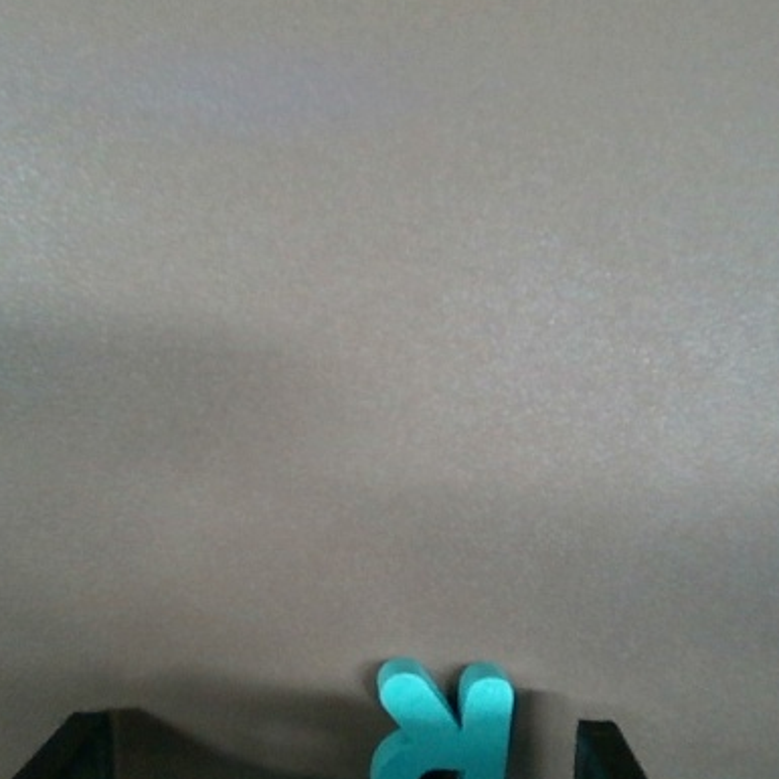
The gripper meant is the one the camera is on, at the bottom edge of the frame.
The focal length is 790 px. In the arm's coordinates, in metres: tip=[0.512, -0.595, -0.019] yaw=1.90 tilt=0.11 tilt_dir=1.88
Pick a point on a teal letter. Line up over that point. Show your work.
Teal letter: at (440, 767)
Where the gripper would land: (345, 758)
Gap right in the image ≈ 0.017 m
Gap up in the image ≈ 0.006 m
Image right, in the arm's axes = (cos(yaw), sin(yaw)) = (cos(1.90), sin(1.90)) = (-0.323, 0.946)
Image up, in the arm's axes = (-sin(yaw), cos(yaw)) = (-0.946, -0.323)
Move = gap right * image right + gap up * image up = 0.017 * (-0.323, 0.946) + 0.006 * (-0.946, -0.323) = (-0.011, 0.014) m
New position = tip + move = (0.512, -0.595) + (-0.011, 0.014) = (0.501, -0.581) m
Distance to move = sqrt((-0.011)^2 + 0.014^2) = 0.018 m
Lined up before moving (within 0.02 m)? 0.018 < 0.02, so yes
